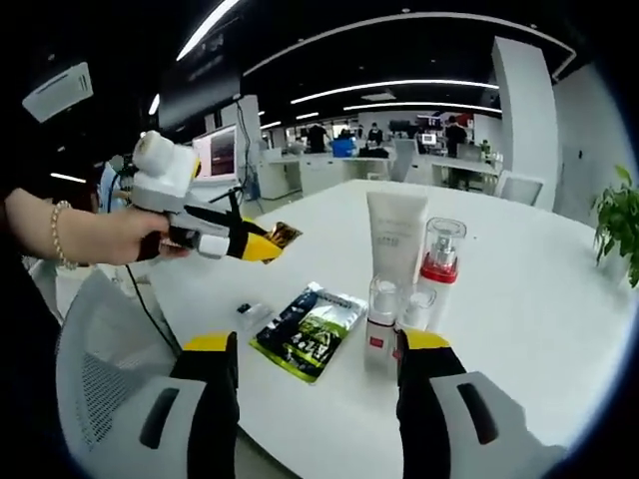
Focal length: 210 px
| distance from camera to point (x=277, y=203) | 369.8 centimeters |
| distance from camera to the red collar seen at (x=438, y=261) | 17.1 centimeters |
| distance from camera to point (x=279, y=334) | 28.0 centimeters |
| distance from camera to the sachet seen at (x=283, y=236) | 27.1 centimeters |
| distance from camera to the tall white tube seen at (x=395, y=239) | 19.9 centimeters |
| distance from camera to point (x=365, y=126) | 501.9 centimeters |
